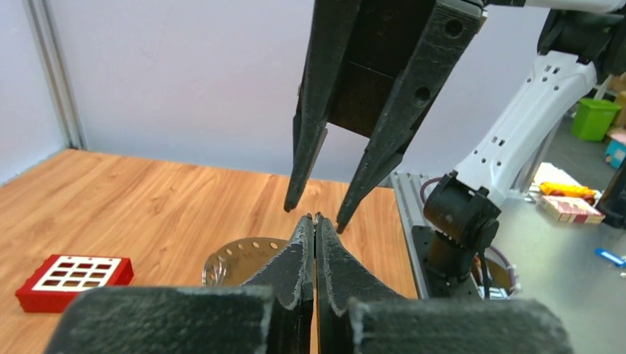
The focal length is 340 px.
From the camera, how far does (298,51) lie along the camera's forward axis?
0.683 meters

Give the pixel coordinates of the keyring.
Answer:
(242, 252)

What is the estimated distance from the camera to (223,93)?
73.2cm

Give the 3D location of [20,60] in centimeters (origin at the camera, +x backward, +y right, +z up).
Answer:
(-64.8, -54.5, 21.7)

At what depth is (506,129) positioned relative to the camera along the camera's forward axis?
0.418 m

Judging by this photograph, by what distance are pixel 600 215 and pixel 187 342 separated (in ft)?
2.866

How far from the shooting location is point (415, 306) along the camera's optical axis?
1.30 inches

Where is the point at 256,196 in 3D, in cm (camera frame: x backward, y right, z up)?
(-64.7, -10.6, -3.7)

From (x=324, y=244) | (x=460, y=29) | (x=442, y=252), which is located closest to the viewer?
(x=324, y=244)

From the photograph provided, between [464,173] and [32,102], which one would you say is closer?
[464,173]

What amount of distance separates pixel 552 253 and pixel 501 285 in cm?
16.0

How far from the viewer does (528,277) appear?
0.519 metres

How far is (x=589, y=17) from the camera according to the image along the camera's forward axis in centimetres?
37.6

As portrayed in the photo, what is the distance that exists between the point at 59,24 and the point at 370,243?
73.4 cm

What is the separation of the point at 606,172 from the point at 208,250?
341.5cm

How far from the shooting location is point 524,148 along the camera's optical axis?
0.409m

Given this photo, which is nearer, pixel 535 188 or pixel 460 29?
pixel 460 29

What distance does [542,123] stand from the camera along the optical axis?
39.8 cm

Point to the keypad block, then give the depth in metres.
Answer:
[75, 272], 0.410 metres
